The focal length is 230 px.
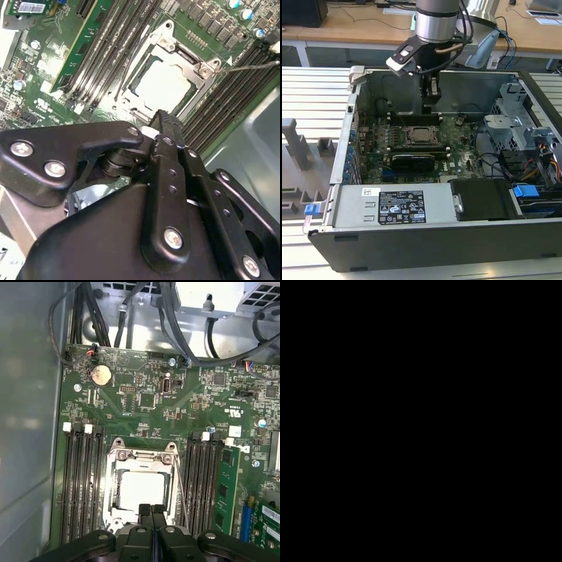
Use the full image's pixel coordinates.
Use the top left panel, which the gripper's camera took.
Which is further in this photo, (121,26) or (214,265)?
(121,26)

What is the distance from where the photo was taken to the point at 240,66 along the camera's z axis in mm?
213

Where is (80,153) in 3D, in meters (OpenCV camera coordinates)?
(-0.021, 0.005, 0.084)

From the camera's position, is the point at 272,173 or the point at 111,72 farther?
the point at 111,72

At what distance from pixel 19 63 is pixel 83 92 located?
0.067 meters

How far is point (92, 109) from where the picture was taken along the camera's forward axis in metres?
0.239

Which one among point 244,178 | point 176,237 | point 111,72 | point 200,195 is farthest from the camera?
point 111,72

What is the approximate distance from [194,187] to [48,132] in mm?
63

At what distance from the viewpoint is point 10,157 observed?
2.57 inches

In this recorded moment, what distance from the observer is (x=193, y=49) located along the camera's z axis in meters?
0.210

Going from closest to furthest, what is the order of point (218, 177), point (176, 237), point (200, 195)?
point (176, 237) → point (200, 195) → point (218, 177)

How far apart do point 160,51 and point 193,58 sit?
0.105ft

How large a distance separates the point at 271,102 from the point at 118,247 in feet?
0.729

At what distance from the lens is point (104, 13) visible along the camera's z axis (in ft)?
0.627

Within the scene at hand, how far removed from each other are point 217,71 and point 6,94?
21.5cm

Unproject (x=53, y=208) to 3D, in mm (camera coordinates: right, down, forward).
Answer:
(-26, 20, 70)

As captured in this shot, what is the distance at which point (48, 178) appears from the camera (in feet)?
0.215

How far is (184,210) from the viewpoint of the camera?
0.245 feet

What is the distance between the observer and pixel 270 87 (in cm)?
22.2

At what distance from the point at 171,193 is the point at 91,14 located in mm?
155

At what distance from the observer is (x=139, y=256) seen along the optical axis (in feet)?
0.199

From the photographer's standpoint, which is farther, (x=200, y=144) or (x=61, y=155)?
(x=200, y=144)

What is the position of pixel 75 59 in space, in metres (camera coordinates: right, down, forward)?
(-0.056, -0.070, 0.203)
